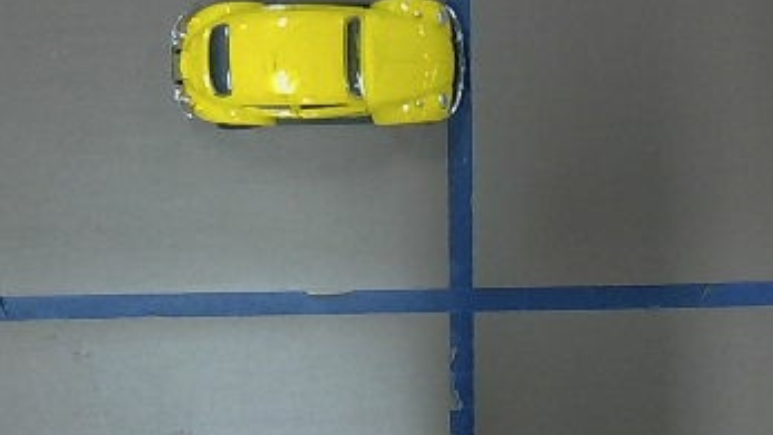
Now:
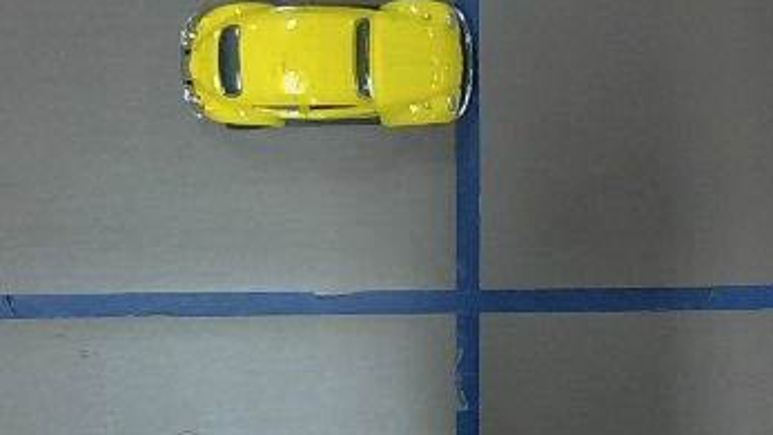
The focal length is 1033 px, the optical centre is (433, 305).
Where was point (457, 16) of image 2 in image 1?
[449, 14]
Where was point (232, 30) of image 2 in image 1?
[222, 29]
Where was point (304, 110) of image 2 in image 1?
[295, 109]
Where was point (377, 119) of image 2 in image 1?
[369, 118]
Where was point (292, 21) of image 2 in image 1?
[283, 19]
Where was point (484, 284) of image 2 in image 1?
[478, 282]
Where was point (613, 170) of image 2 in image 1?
[607, 168]
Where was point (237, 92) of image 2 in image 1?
[227, 92]
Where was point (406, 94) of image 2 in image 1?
[398, 93]
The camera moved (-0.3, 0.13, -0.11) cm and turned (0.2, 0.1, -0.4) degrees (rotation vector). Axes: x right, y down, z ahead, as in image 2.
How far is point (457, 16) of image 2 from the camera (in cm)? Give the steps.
Same point in image 1: (449, 14)
Lens distortion: small
Corrected for the turn = (449, 14) rotated by (-0.2, -0.1, 0.4) degrees = (449, 18)
Parallax in x = 449 - 457 = -8 px, too small to triangulate
Depth ≈ 40.5 cm
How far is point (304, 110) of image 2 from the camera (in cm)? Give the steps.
Same point in image 1: (295, 109)
Lens distortion: small
Corrected for the turn = (295, 109) rotated by (-0.2, -0.1, 0.4) degrees = (295, 112)
Parallax in x = 295 - 304 = -9 px, too small to triangulate
Depth ≈ 39.2 cm
